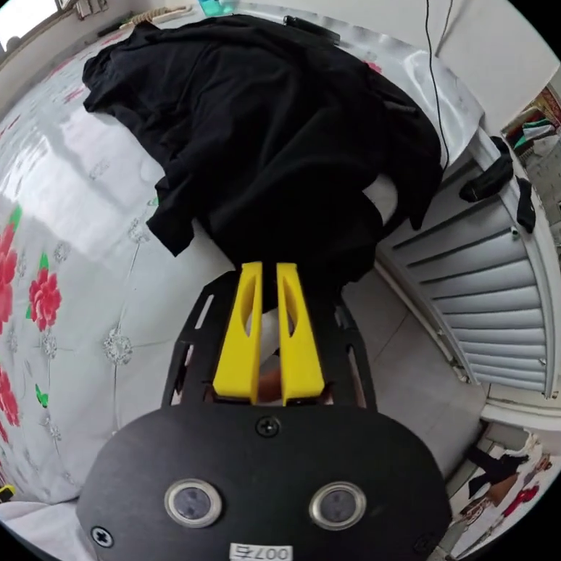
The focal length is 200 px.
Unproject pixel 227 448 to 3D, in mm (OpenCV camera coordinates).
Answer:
(-12, 42, 40)

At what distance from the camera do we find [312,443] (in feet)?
0.141

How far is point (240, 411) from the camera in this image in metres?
0.049

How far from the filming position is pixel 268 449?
0.041 meters

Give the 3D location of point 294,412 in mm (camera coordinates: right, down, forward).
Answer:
(4, 36, 50)

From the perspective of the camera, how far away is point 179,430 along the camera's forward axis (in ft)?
0.137

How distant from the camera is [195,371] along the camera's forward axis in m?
0.063

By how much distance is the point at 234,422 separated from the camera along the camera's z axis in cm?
4.6

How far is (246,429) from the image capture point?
0.045 m

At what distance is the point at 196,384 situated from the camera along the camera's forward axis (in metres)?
0.060

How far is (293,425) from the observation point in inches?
1.83

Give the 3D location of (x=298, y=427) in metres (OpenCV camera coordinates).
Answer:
(0.005, 0.038, 0.046)
